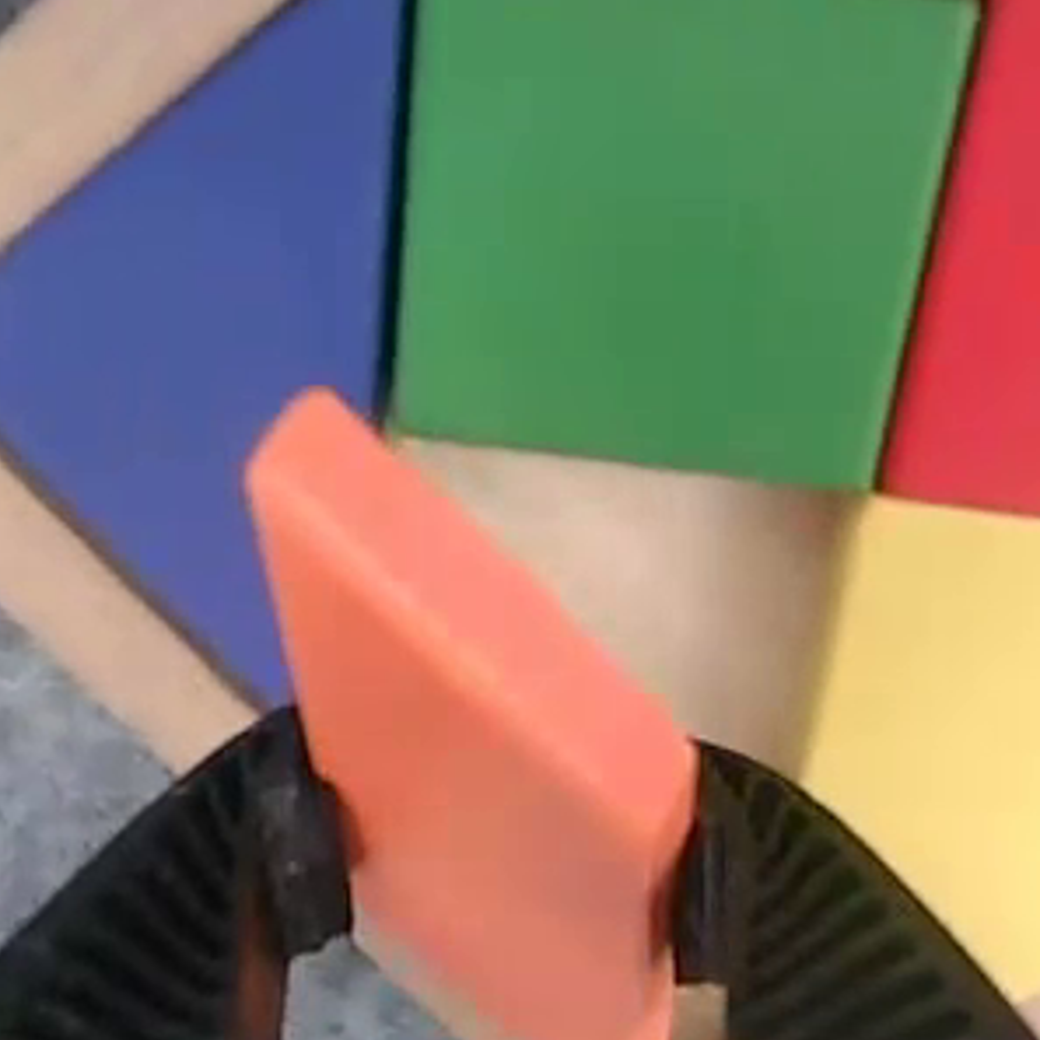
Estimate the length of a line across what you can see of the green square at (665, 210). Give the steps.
Real size ≈ 3.6 cm
Endpoints: (406, 177), (927, 245)
Size in pixels = √((927 - 406)² + (245 - 177)²) = 525 px
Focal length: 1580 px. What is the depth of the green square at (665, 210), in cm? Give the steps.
Distance from the camera = focal length · real size / size in pixels = 1580 · 3.6 / 525 = 10.8 cm
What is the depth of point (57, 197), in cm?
11.0
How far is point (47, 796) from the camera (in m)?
0.145
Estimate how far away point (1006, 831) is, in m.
0.130
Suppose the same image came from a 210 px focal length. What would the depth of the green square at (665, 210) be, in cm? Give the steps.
Distance from the camera = focal length · real size / size in pixels = 210 · 3.6 / 525 = 1.4 cm
